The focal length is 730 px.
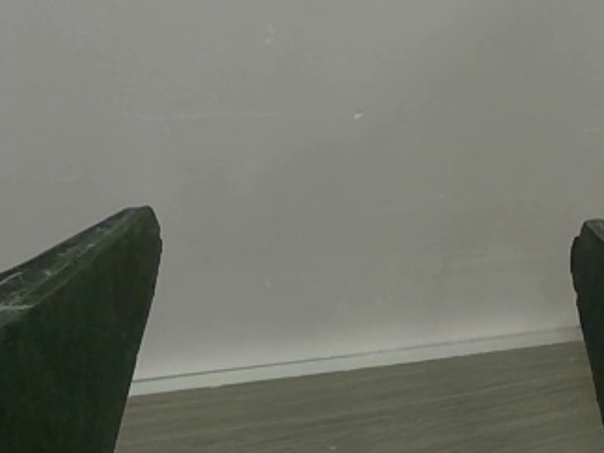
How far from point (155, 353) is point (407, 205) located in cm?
23.3

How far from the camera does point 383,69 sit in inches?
19.31

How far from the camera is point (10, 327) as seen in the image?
0.312 ft

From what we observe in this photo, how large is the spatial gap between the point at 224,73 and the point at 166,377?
27.6cm

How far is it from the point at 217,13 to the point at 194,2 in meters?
0.015

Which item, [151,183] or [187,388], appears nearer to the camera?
[151,183]

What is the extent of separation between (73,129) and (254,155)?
119 millimetres

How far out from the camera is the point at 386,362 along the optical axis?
64.7cm

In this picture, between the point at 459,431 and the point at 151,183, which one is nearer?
the point at 151,183

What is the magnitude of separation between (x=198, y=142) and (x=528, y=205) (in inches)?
11.03

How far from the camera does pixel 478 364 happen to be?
0.651 metres

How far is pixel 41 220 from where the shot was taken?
512 mm

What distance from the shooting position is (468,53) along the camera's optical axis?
0.495 m

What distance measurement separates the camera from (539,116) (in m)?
0.542

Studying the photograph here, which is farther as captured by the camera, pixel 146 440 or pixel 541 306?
pixel 541 306

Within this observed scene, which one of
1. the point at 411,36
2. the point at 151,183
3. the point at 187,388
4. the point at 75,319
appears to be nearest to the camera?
the point at 75,319

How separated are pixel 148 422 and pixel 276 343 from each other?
0.119 meters

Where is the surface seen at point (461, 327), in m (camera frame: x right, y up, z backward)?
(0.147, -0.092, -0.673)

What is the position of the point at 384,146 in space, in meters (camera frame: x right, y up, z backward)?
(0.061, 0.059, -0.530)

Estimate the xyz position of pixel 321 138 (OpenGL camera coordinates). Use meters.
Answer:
(0.014, 0.062, -0.516)

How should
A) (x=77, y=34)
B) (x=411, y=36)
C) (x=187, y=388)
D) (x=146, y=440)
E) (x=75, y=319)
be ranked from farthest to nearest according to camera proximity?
1. (x=187, y=388)
2. (x=146, y=440)
3. (x=411, y=36)
4. (x=77, y=34)
5. (x=75, y=319)

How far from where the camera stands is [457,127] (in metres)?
0.534

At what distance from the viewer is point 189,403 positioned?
1.954 feet
